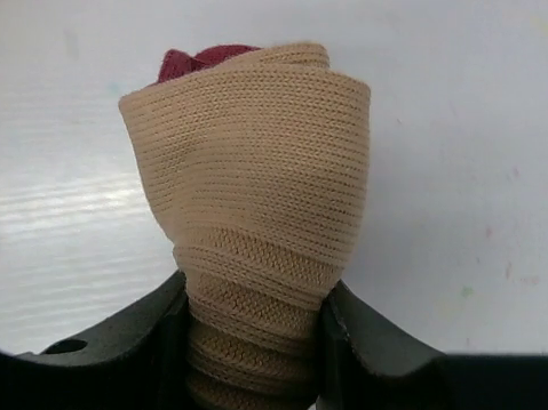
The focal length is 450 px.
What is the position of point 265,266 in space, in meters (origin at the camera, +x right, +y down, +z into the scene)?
(-0.002, 0.014, 0.100)

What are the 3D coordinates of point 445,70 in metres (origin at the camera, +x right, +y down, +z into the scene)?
(0.103, -0.081, 0.267)

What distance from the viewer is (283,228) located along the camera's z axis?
10.1 centimetres

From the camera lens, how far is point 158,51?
0.244 m

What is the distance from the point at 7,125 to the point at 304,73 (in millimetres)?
197

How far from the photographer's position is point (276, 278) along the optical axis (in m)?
0.100

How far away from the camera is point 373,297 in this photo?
0.830 feet

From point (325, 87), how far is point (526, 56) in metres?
0.240

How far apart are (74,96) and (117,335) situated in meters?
0.191

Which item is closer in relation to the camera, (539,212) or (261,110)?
(261,110)

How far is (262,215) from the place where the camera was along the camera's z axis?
0.101 meters

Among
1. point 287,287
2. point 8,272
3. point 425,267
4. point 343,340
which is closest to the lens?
point 343,340

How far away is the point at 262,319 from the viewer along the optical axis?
99mm

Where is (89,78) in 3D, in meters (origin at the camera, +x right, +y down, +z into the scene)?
(-0.097, -0.067, 0.238)

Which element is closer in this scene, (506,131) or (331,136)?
(331,136)

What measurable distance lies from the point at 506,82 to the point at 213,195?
0.242 meters

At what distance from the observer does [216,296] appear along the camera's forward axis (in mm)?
101

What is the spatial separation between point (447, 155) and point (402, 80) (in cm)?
5.2

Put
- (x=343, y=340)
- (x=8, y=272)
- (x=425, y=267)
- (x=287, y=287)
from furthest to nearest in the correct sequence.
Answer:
(x=425, y=267) > (x=8, y=272) > (x=287, y=287) > (x=343, y=340)

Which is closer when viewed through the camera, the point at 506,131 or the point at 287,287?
the point at 287,287

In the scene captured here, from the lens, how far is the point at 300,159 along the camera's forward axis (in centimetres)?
9.8

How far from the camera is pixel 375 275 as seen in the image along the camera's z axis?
0.254 m

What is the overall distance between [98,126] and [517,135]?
0.244m
